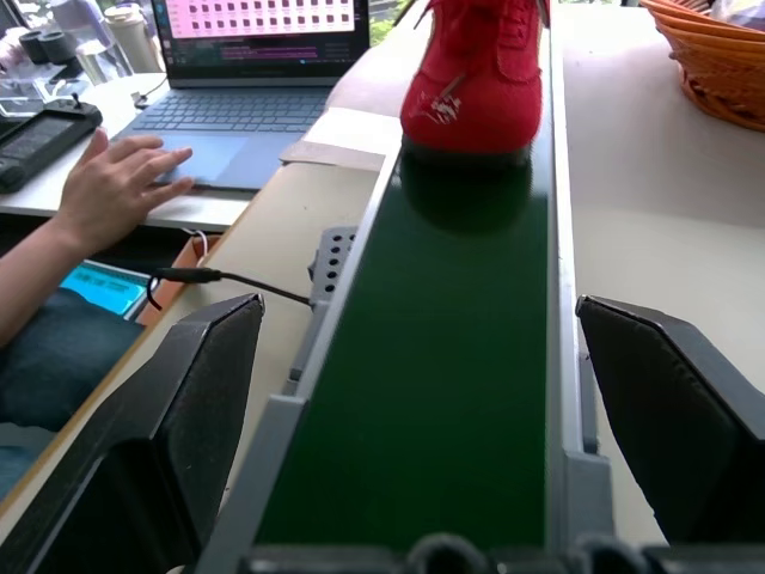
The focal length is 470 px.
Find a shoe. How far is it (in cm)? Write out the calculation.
Pixel: (473, 86)
Edges: (415, 75), (540, 86)
Size in pixels = √((540 − 415)² + (86 − 75)²) = 125 px
Actual size ≈ 5.7 cm
Distance from the camera = focal length × actual size ÷ size in pixels = 470 × 5.7 ÷ 125 = 21.4 cm
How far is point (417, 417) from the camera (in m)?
0.140
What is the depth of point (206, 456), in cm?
7.0
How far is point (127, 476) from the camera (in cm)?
5.8
